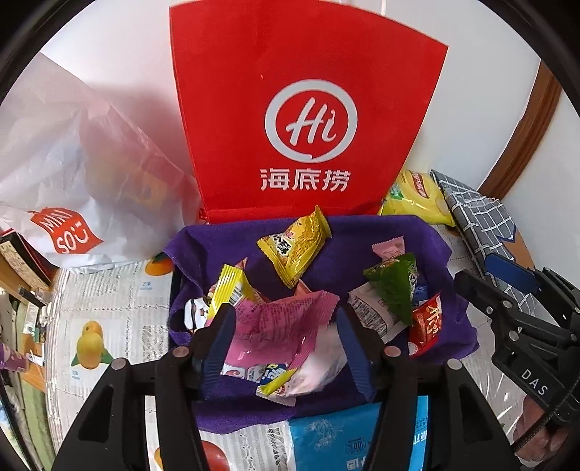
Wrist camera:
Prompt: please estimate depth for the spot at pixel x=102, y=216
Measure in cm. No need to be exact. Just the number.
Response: 15

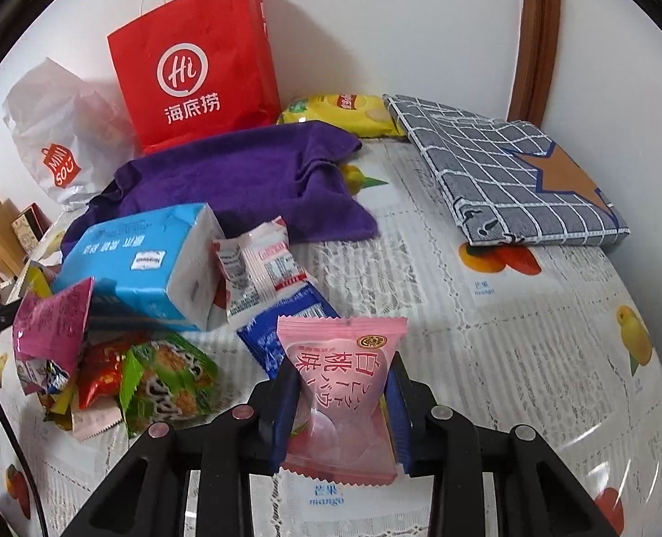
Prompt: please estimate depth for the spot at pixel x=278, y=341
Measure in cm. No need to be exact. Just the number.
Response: 15

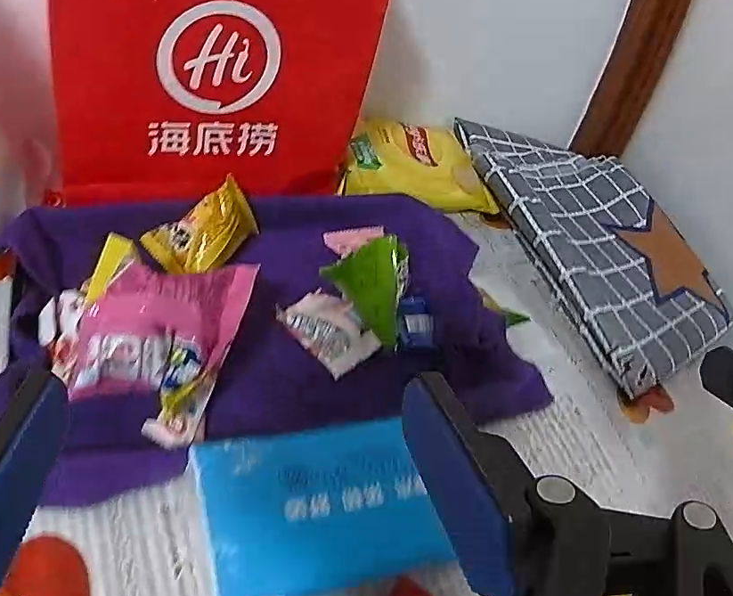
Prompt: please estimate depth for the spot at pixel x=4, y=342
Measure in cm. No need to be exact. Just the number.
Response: 31

